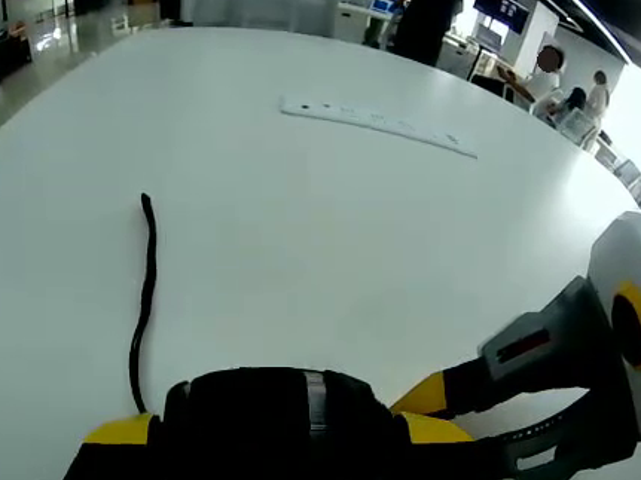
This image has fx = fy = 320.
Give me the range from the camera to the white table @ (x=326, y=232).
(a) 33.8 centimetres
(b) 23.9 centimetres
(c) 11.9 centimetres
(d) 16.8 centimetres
(b)
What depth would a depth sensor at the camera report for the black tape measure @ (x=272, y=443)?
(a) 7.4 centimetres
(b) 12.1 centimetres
(a)
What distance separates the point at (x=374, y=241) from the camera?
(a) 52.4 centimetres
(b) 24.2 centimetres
(b)
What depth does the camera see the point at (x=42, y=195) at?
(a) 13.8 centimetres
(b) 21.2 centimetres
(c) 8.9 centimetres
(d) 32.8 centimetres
(b)
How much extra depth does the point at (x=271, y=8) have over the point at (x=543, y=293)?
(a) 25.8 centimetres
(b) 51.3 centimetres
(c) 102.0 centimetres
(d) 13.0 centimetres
(b)
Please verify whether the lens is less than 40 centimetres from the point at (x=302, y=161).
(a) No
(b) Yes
(b)
